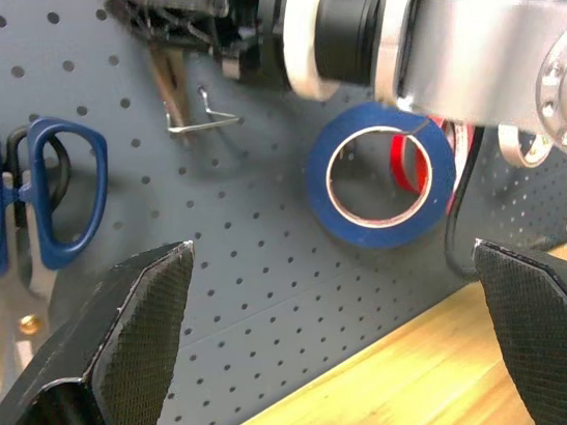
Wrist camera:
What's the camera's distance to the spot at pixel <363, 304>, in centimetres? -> 43.5 cm
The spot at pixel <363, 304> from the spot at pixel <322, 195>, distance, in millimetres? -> 169 mm
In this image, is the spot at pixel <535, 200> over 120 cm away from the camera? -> No
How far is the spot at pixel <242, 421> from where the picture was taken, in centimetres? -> 37.6 cm
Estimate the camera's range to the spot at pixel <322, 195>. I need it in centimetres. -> 32.1 cm
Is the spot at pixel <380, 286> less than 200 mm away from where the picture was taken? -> No
